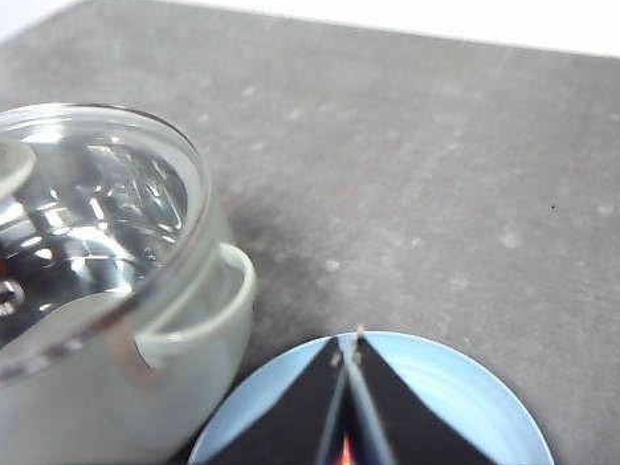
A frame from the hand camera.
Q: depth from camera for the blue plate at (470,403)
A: 14.1 inches
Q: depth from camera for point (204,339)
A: 11.4 inches
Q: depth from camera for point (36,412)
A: 10.8 inches
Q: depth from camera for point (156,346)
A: 11.3 inches
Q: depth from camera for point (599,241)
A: 17.9 inches
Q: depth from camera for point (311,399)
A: 3.8 inches
